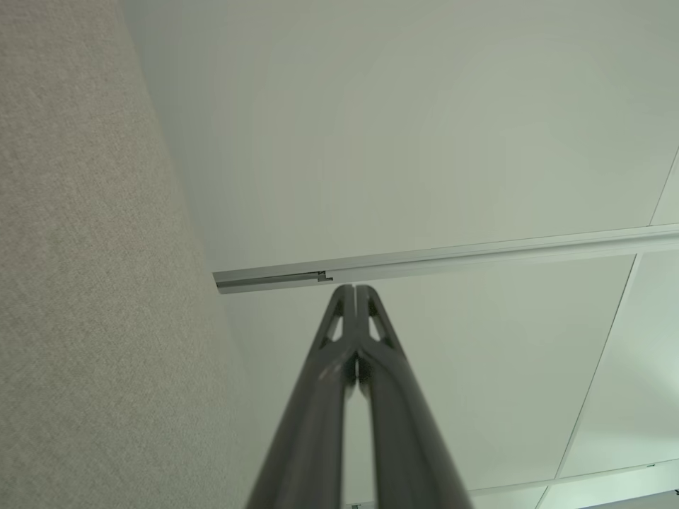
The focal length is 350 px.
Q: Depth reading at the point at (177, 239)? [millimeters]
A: 359
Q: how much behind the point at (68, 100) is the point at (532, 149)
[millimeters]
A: 437
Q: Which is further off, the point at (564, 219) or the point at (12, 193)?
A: point at (564, 219)
